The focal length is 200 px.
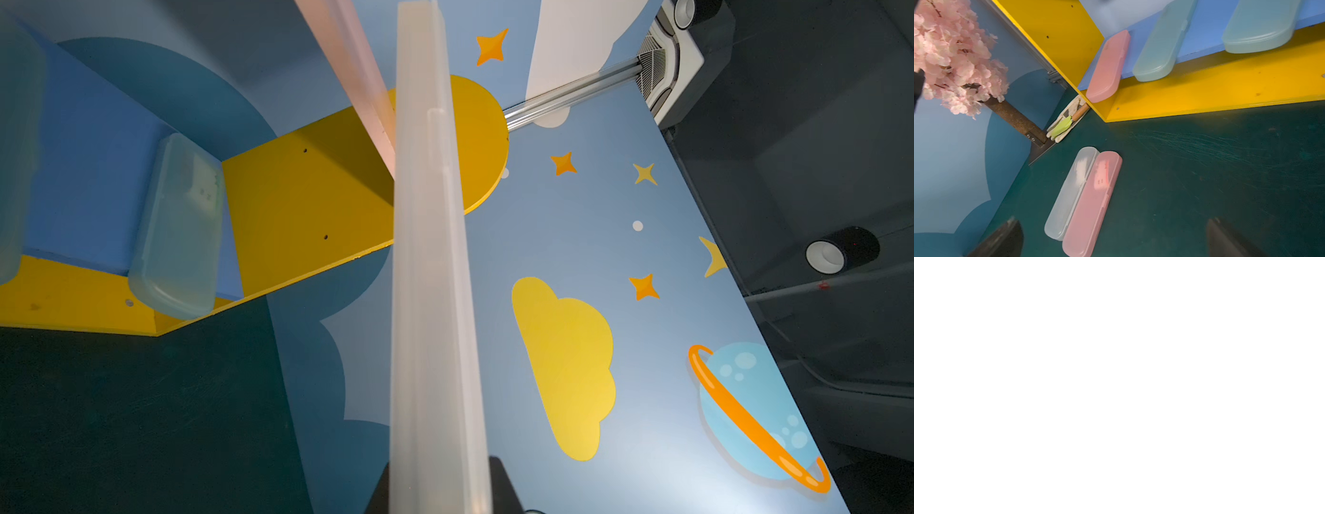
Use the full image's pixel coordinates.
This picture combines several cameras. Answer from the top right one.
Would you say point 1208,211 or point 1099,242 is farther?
point 1099,242

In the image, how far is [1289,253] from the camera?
0.254 m

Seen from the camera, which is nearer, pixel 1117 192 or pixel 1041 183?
pixel 1117 192

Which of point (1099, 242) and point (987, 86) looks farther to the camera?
point (987, 86)

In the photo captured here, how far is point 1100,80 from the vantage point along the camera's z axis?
0.428 meters

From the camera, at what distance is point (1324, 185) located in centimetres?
27.1

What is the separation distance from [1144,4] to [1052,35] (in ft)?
0.961

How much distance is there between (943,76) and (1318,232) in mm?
743

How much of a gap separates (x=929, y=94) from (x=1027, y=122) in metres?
0.266

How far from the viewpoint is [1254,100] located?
1.247 ft

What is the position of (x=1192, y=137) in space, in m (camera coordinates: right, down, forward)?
(0.148, 0.016, 0.417)

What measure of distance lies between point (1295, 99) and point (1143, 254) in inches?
13.67

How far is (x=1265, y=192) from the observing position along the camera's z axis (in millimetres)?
301

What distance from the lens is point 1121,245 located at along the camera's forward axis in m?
0.369

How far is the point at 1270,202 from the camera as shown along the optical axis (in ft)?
0.954

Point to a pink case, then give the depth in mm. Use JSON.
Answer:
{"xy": [1092, 205], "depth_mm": 441}

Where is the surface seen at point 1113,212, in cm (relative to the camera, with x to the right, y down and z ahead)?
(-1.4, 16.1, 41.9)

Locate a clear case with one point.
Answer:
(1071, 193)

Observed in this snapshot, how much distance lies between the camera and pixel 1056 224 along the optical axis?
465mm
